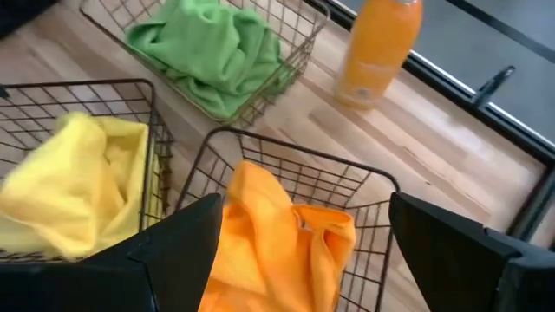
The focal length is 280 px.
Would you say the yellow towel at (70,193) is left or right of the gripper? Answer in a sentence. To line up with the yellow towel at (70,193), the gripper must shift left.
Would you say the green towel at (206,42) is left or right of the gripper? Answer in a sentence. To line up with the green towel at (206,42), the gripper must shift left.
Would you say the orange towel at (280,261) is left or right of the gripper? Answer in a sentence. To line up with the orange towel at (280,261), the gripper must shift left.
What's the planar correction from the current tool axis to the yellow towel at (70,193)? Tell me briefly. The gripper should go 23.9 cm left and 8.7 cm down.
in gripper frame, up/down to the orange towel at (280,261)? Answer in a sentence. In the wrist camera image, the vertical offset of the orange towel at (280,261) from the gripper's pointing line is 16.7 cm down.
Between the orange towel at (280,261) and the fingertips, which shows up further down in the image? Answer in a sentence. The orange towel at (280,261) is further down in the image.
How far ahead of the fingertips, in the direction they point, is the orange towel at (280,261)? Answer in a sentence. The orange towel at (280,261) lies ahead of the gripper tips, along the gripper axis, by 16.1 cm.
